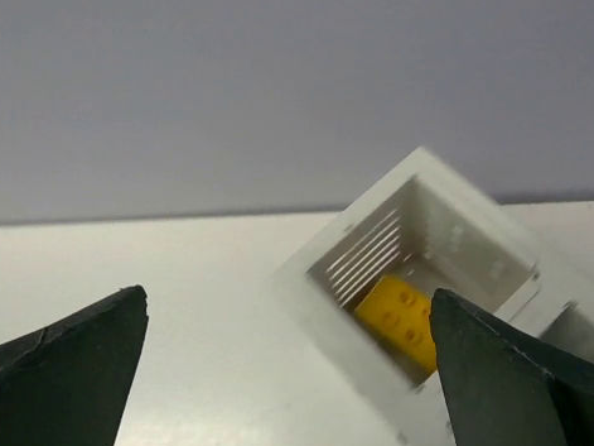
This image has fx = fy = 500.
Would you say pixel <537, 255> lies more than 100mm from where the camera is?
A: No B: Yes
B

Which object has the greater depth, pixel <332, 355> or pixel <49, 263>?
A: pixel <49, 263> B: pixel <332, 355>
A

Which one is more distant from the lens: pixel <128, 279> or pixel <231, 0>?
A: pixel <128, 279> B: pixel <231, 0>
A

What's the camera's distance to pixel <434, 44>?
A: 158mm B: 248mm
B

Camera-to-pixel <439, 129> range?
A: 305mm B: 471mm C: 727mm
A

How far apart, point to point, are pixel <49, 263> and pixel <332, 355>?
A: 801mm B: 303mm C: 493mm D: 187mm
B

